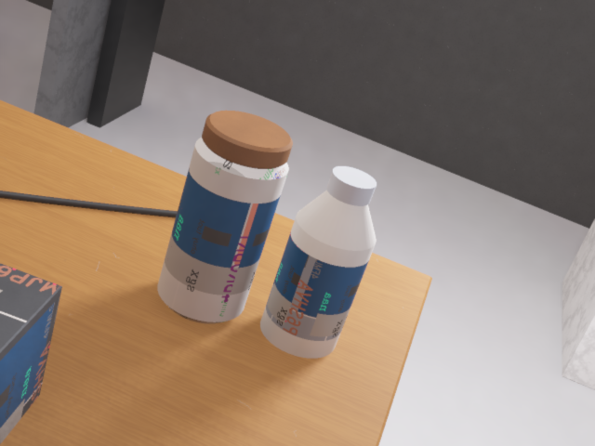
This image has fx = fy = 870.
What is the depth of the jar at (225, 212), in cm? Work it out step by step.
Physical span ~ 14.3 cm
Edge pixels: (195, 320), (253, 115)
Span in pixels = sqrt((253 - 195)**2 + (320 - 115)**2) = 213 px
Depth = focal length * physical span / span in pixels = 870 * 14.3 / 213 = 58.4 cm
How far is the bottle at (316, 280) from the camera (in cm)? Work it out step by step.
Physical span ~ 13.3 cm
Edge pixels: (290, 353), (357, 169)
Span in pixels = sqrt((357 - 290)**2 + (353 - 169)**2) = 196 px
Depth = focal length * physical span / span in pixels = 870 * 13.3 / 196 = 59.0 cm
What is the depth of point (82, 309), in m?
0.57
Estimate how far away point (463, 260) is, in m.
2.38
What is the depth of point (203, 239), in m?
0.56
